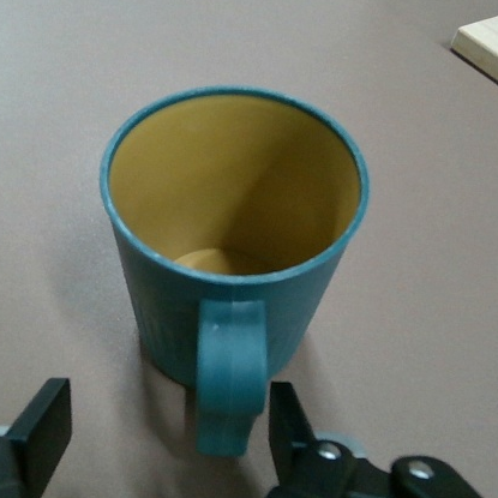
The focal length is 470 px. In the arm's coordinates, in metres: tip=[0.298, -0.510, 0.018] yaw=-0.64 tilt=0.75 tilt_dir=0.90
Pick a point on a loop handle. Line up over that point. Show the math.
Loop handle: at (231, 371)
Where the gripper would land: (173, 437)
Offset right in the image ~ 0.018 m
Offset up in the image ~ -0.005 m (measured in the arm's xy plane; from this camera angle, the point appears above the landing spot)
Image right, in the arm's axes = (cos(yaw), sin(yaw)) = (cos(-0.64), sin(-0.64)) = (0.802, -0.597)
Image up, in the arm's axes = (-sin(yaw), cos(yaw)) = (0.597, 0.802)
Move = offset right * image right + offset up * image up = 0.018 * (0.802, -0.597) + (-0.005) * (0.597, 0.802) = (0.011, -0.015) m
Target = tip + move = (0.298, -0.510) + (0.011, -0.015) = (0.309, -0.525) m
Distance to move = sqrt(0.011**2 + (-0.015)**2) = 0.019 m
Lined up already (within 0.02 m)? 0.019 < 0.02, so yes
